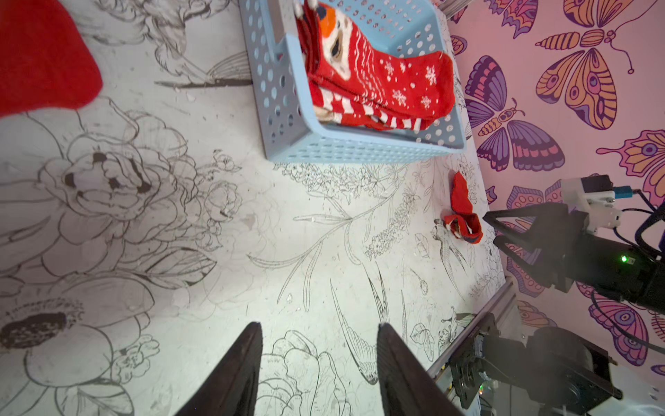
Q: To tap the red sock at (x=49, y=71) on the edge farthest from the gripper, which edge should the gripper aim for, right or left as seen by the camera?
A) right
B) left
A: B
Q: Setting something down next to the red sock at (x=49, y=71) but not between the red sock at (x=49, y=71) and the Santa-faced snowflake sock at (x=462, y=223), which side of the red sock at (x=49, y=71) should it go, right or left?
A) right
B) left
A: B
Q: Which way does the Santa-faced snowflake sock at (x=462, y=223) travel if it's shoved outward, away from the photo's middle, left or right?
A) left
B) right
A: B
